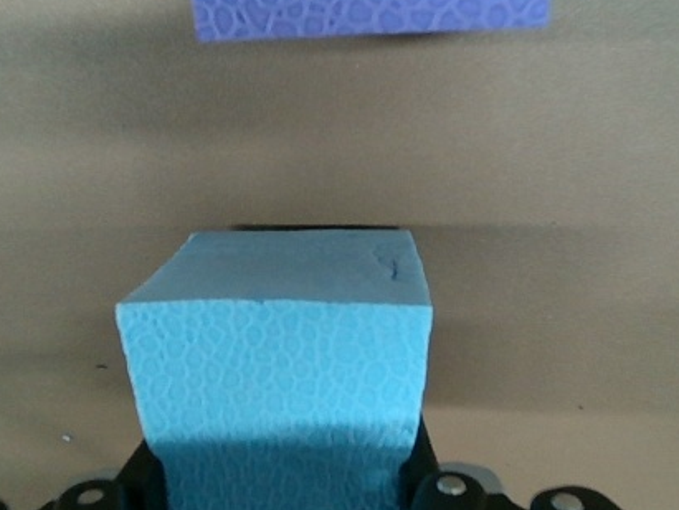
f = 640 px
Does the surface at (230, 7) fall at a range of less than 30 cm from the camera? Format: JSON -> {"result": true}
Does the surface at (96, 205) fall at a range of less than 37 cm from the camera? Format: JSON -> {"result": true}
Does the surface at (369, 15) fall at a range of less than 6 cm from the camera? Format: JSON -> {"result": false}
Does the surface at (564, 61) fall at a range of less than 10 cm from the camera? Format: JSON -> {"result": false}
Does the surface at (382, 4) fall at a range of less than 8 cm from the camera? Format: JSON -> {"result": false}
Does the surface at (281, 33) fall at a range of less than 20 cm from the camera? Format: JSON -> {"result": true}
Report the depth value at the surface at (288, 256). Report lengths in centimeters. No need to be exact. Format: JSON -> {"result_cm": 15}
